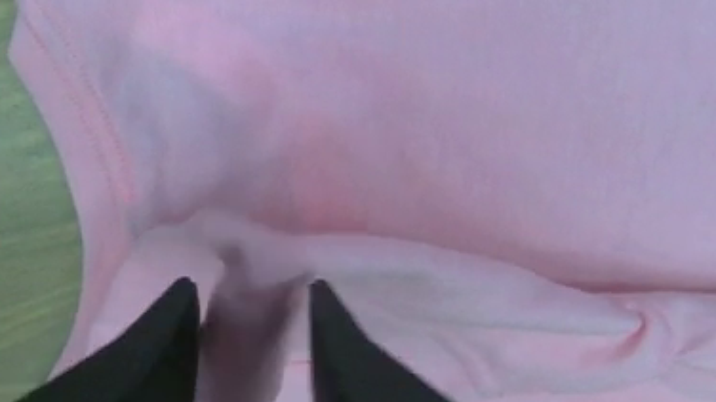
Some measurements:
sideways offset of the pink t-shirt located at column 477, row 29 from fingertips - right: 0.07 m
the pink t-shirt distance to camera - 0.26 m
